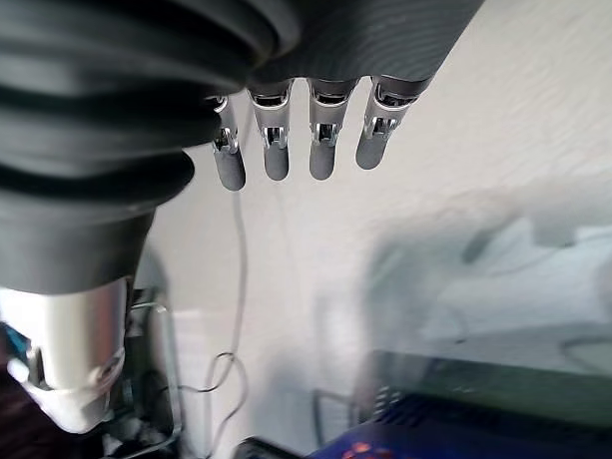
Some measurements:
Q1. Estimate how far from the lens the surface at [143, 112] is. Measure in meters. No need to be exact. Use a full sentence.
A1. The surface at [143, 112] has a depth from the camera of 0.05 m.

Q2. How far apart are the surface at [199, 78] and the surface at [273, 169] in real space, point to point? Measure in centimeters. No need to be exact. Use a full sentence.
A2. The actual distance between the surface at [199, 78] and the surface at [273, 169] is close to 13 cm.

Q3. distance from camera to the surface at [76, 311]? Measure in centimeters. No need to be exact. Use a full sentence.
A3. The surface at [76, 311] sits 6 cm from the camera.

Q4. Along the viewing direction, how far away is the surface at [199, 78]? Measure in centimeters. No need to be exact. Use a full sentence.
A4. The camera sees the surface at [199, 78] at a depth of 5 cm.

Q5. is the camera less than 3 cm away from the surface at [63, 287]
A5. No.

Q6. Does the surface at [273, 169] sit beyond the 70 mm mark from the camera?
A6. Yes.

